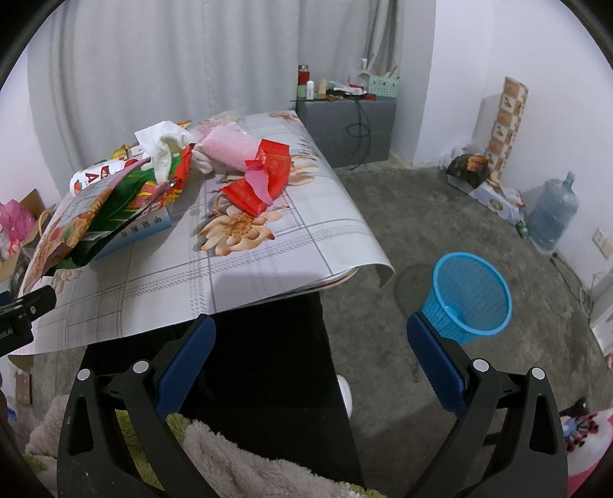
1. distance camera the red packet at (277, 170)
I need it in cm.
27.6 cm
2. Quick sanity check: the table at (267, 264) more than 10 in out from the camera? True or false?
False
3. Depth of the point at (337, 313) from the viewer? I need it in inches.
27.7 in
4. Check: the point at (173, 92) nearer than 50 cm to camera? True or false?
False
